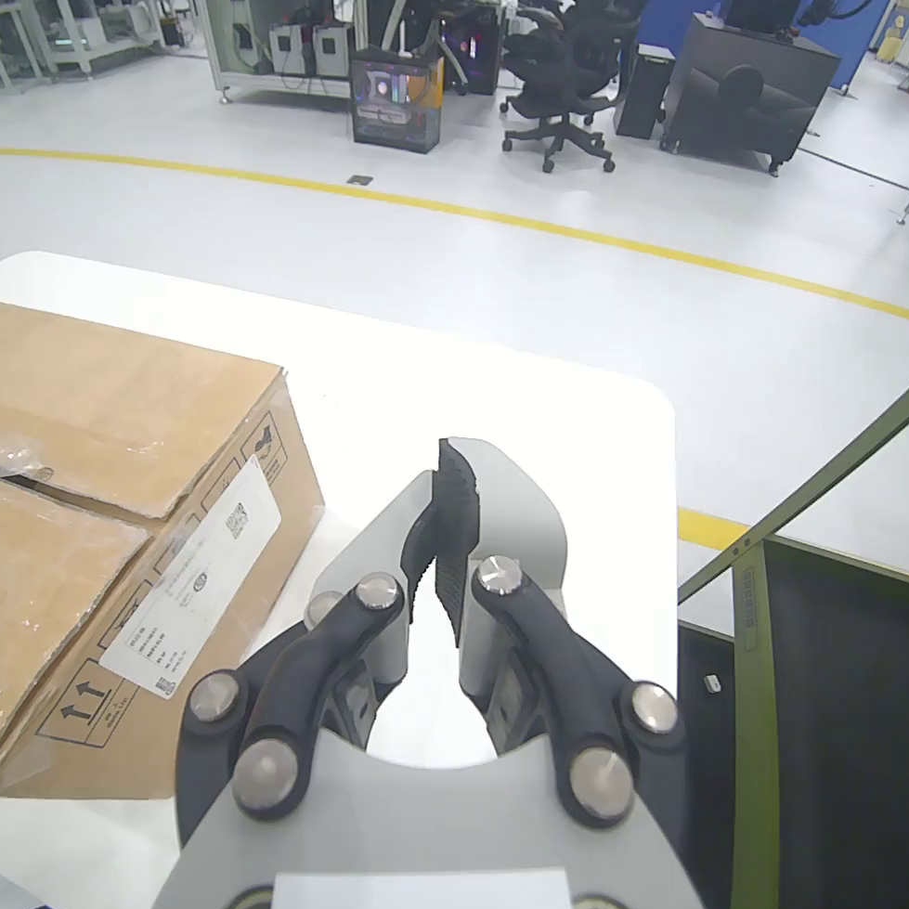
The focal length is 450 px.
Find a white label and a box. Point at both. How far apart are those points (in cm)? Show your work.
White label: at (152, 652), depth ≈ 22.3 cm
Box: at (91, 509), depth ≈ 21.1 cm
Gap across the image ≈ 7.7 cm
Depth gap = 22.3 - 21.1 = 1.2 cm
Total distance = √(gap across the image² + depth gap²) = √(7.7² + 1.2²) = 7.8 cm
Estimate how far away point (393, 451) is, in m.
0.442
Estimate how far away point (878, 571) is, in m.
0.562
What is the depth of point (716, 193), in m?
2.465
